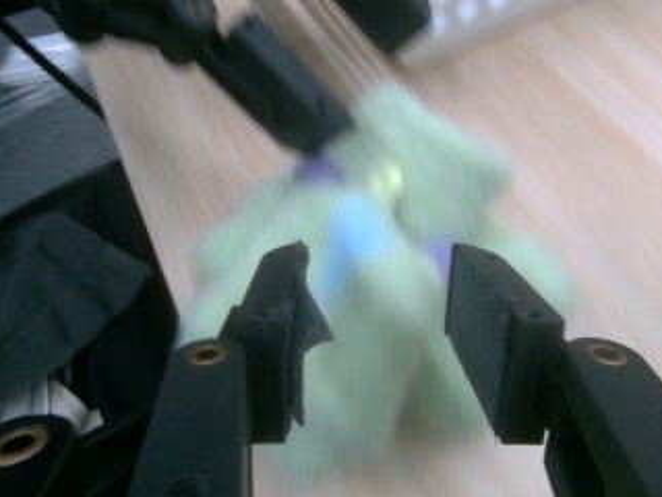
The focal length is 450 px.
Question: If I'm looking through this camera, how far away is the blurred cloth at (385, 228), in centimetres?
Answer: 10 cm.

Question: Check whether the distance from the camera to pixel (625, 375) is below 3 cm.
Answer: No.

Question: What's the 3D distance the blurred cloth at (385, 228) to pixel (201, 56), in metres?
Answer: 0.06 m.

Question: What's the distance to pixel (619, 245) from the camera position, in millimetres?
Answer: 160 mm.

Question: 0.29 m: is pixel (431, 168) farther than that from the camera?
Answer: No.

